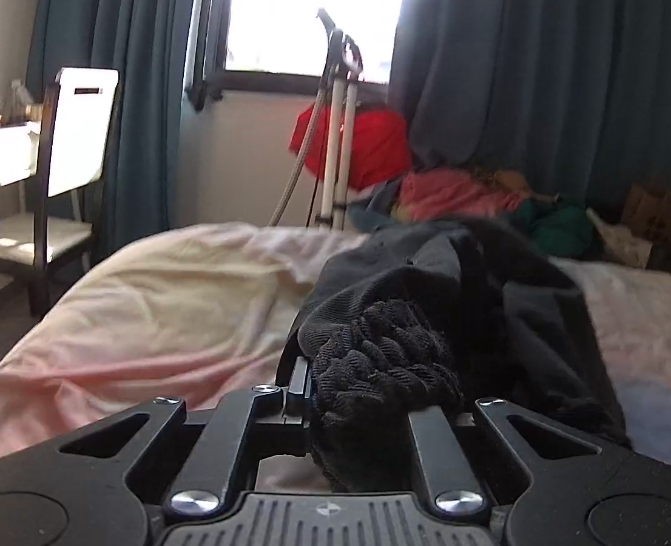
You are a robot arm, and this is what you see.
What depth does the camera see the rumpled pastel sheet near (155, 318) at (metres)? Leave out the unit.
0.43
What depth does the camera see point (253, 65) at (metres)? Leave out the unit.
1.63
What depth does the camera see point (377, 197) at (metres)? Leave out the unit.
1.57
What depth does the camera see point (666, 111) at (metres)? Leave out the unit.
1.58
What depth does the camera see point (155, 111) at (metres)? Leave out the unit.
1.51
What depth does the camera see point (198, 98) at (metres)? Leave out the unit.
1.63
How far does point (76, 5) lie from the point of view of this shot (metres)? Leave out the unit.
1.26
What's the distance between point (76, 5) and point (666, 111) (metres)? Leave out the unit.
2.50
